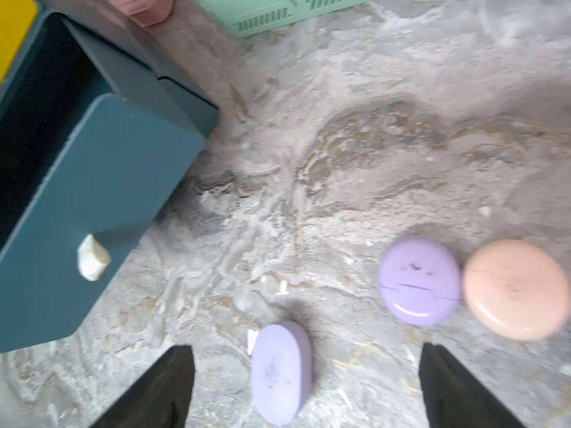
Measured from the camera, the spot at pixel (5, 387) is 45.8 centimeters away.
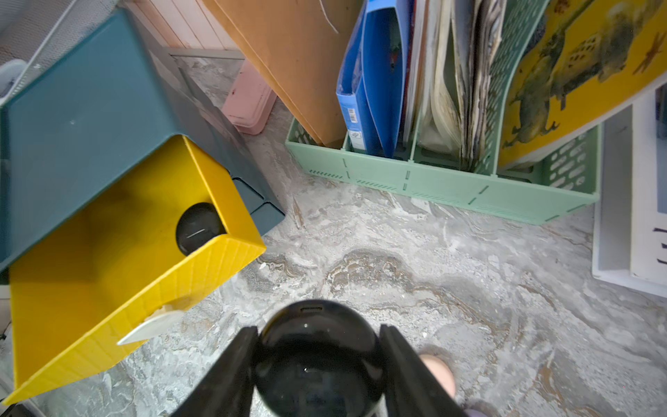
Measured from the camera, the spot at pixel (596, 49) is 20.8 centimeters away.
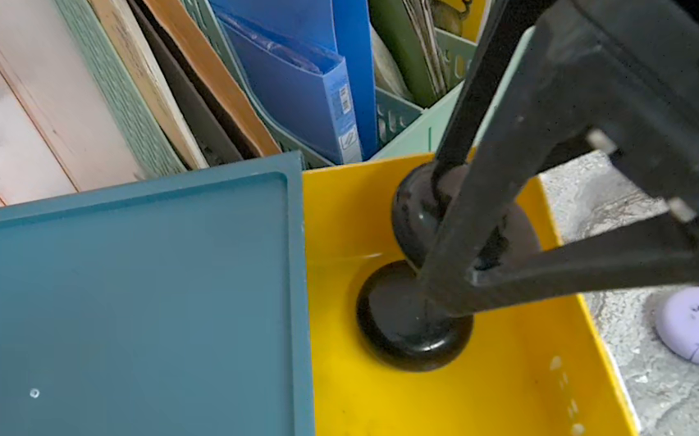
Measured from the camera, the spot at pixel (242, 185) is 22.4 centimeters away.
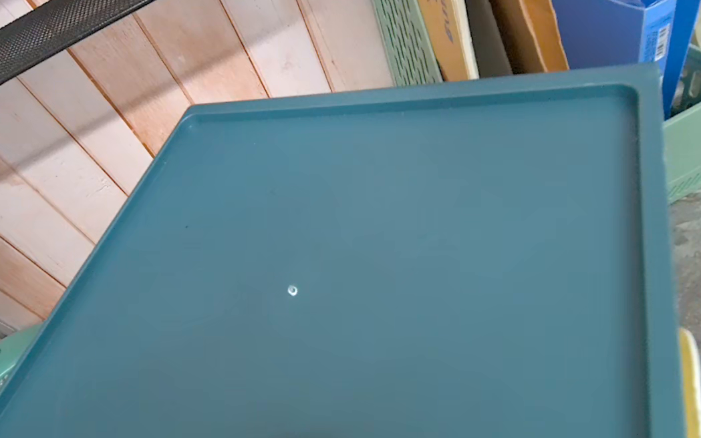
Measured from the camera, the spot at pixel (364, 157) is 16.5 centimeters away.
